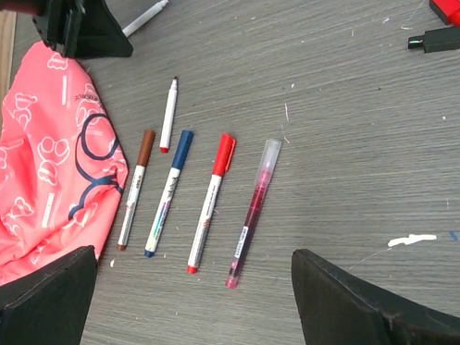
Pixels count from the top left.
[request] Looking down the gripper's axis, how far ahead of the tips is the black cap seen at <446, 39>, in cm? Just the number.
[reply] 17.9
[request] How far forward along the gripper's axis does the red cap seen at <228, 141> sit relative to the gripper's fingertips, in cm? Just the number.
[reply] 19.5
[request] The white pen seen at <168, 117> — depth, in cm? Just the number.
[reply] 40.1
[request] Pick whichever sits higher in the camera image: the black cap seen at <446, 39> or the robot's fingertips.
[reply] the black cap seen at <446, 39>
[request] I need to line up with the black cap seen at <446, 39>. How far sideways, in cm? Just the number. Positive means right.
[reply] +18.1
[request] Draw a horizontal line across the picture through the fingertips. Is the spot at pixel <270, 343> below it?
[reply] yes
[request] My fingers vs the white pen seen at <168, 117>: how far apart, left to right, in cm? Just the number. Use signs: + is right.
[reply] -3.0
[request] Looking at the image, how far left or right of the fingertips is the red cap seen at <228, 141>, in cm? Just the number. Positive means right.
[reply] +3.1
